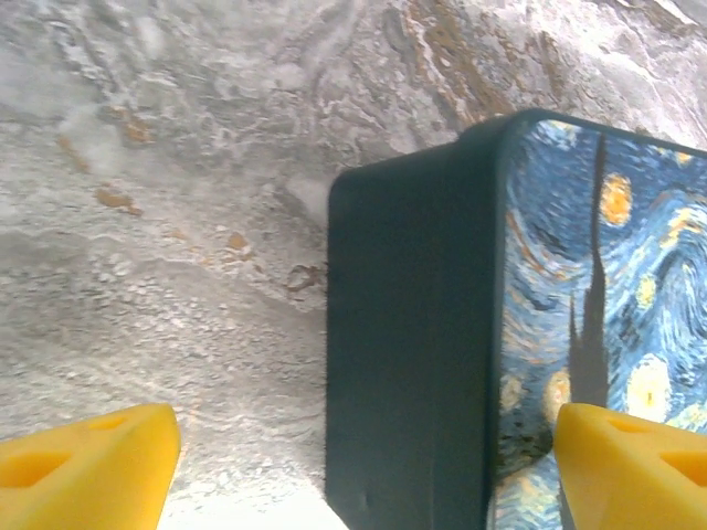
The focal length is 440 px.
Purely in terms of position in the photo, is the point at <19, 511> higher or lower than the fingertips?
lower
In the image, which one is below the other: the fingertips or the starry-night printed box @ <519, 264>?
the fingertips
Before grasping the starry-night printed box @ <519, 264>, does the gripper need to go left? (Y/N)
N
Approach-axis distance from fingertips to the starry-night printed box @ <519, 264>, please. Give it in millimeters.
about 8 millimeters
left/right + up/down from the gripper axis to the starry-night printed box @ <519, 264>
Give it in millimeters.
right: 30 millimeters and up: 35 millimeters
